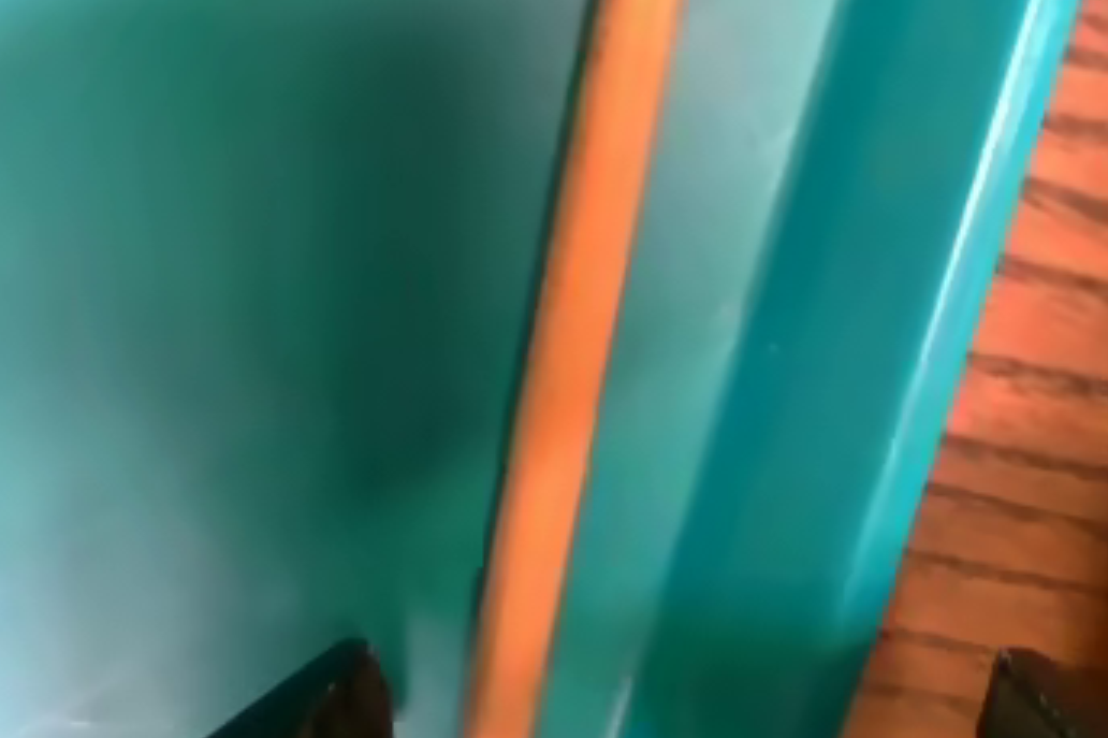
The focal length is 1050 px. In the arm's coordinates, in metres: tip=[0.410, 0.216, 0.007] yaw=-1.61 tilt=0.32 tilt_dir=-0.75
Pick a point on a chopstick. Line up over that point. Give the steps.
Chopstick: pixel (594, 323)
Spot straight below the gripper: (669, 680)
Error right in the image ~ -0.006 m
Error up in the image ~ 0.033 m
Image right, in the arm's axes = (cos(yaw), sin(yaw)) = (cos(-1.61), sin(-1.61)) = (-0.039, -0.999)
Image up, in the arm's axes = (-sin(yaw), cos(yaw)) = (0.999, -0.039)
Move = error right * image right + error up * image up = -0.006 * (-0.039, -0.999) + 0.033 * (0.999, -0.039) = (0.033, 0.005) m
Goal = tip + move = (0.410, 0.216) + (0.033, 0.005) = (0.443, 0.221) m
Distance to move = sqrt(0.033**2 + 0.005**2) = 0.033 m
Lined up to begin with (within 0.02 m)? 0.033 >= 0.02, so no
